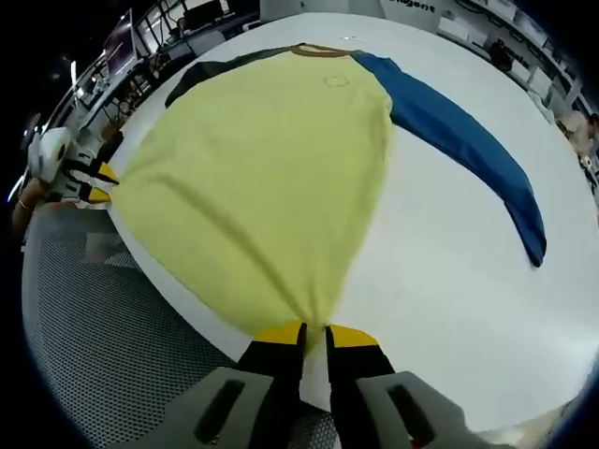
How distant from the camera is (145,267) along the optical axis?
146 millimetres

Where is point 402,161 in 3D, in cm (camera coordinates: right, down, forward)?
(8.2, -6.5, 15.3)

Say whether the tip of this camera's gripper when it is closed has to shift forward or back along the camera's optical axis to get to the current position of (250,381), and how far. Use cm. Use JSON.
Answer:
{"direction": "back", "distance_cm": 7.6}

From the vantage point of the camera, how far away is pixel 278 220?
0.467 ft

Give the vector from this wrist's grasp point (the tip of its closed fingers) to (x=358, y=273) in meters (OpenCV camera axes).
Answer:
(0.021, -0.029, 0.000)

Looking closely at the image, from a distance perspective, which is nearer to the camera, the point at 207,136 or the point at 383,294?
the point at 383,294

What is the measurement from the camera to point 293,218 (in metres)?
0.14

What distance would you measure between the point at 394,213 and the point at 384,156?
5.4 centimetres

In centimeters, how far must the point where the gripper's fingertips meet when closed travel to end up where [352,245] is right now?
5.1

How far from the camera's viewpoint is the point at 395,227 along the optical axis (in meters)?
0.14

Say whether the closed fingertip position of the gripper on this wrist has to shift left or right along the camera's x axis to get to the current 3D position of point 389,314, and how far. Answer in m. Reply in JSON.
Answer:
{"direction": "right", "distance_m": 0.042}

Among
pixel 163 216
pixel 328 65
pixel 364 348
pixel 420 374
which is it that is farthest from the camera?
pixel 328 65

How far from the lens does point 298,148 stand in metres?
0.16

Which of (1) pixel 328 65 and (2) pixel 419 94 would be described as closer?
(2) pixel 419 94

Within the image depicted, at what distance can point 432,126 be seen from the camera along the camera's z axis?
0.16 meters

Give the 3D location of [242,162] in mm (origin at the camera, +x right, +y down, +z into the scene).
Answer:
(-62, -66, 164)

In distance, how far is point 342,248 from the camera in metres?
0.13

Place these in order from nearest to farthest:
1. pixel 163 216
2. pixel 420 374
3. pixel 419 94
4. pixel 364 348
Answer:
pixel 364 348 → pixel 420 374 → pixel 163 216 → pixel 419 94

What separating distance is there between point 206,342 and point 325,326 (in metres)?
0.10

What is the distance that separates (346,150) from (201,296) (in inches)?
6.71

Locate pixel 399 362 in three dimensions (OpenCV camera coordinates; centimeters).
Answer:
(6.1, 8.9, 10.6)

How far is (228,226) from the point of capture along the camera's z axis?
145 mm

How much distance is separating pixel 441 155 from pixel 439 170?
0.02 metres

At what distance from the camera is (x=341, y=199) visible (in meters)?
0.14

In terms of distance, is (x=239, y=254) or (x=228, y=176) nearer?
(x=239, y=254)

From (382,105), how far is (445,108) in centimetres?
9.2
